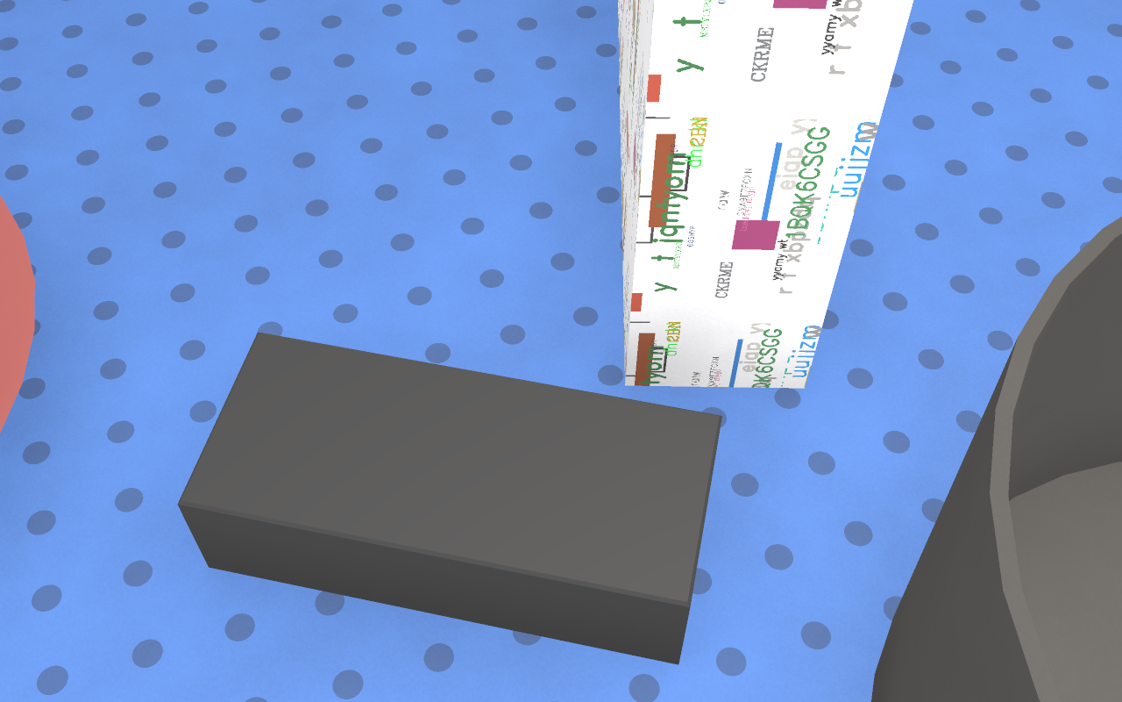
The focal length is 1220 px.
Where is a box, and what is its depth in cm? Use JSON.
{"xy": [458, 494], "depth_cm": 29.3}
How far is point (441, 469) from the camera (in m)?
0.30
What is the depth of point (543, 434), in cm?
30.4
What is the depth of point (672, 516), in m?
0.29
